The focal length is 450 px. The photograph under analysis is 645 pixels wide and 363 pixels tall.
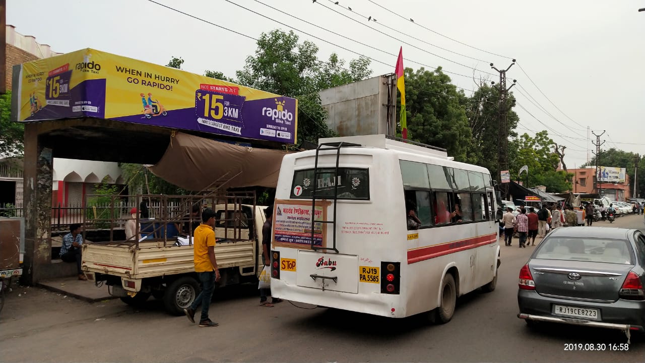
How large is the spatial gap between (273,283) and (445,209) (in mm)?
2947

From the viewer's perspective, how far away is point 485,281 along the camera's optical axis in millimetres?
8844

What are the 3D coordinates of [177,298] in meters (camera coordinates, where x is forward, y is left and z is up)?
(7.65, 2.47, -1.99)

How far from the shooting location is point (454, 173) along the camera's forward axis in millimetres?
7867

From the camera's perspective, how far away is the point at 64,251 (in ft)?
36.2

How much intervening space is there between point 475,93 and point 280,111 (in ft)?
94.4

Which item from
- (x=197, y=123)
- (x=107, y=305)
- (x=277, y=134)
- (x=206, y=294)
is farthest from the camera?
(x=277, y=134)

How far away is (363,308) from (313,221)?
4.43 ft

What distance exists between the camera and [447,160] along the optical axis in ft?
25.3

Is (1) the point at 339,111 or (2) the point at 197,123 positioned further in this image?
(1) the point at 339,111

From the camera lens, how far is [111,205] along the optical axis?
7.80 meters

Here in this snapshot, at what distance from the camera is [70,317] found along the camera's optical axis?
7738 mm

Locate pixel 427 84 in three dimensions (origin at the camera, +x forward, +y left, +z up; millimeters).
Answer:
(26797, -6262, 5752)

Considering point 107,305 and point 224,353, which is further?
point 107,305

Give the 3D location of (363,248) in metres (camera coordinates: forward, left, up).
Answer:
(5.93, -0.53, -0.89)

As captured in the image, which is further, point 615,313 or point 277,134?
point 277,134

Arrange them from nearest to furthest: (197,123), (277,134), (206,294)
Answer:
(206,294)
(197,123)
(277,134)

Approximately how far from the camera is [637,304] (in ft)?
17.6

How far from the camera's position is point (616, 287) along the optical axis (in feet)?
18.0

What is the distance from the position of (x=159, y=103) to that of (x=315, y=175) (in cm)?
545

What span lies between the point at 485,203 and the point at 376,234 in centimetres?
408

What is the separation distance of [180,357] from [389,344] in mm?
2667

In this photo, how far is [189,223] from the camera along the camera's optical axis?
8.14 meters
